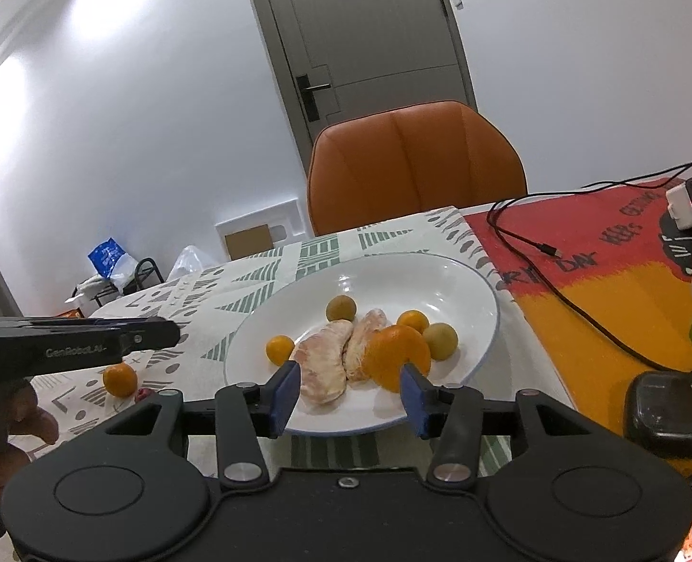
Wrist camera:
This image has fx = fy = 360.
Need depth of the point at x=140, y=202 from the camera. Measure in centimetres. Format: JSON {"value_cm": 171.6}
How far is it from the glossy white plate seen at x=471, y=299 over to the point at x=248, y=281, in centimetres? Format: JSON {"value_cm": 31.1}
Report the depth difference of the point at x=225, y=135 with respect to the point at x=522, y=94. Measure in centimetres. Format: JSON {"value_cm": 53.8}
